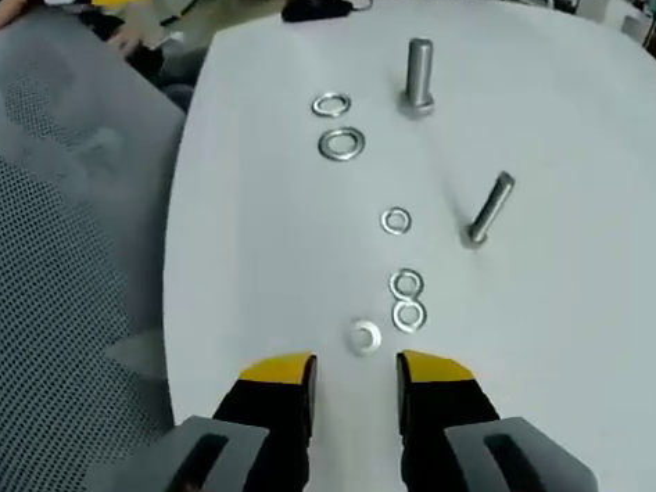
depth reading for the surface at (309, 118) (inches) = 9.3
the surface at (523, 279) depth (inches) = 6.0
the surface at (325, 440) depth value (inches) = 5.2
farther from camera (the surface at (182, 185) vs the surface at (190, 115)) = surface at (190, 115)
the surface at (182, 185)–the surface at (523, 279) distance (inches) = 10.5
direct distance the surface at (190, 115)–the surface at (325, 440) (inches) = 12.5
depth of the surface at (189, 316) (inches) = 6.8
